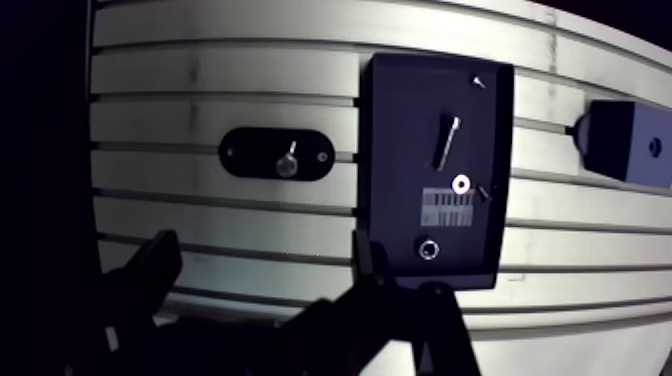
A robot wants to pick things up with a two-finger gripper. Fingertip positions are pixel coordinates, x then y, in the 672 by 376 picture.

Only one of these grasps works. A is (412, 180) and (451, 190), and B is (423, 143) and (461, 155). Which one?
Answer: B

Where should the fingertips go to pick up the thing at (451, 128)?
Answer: [[429, 138], [459, 148]]

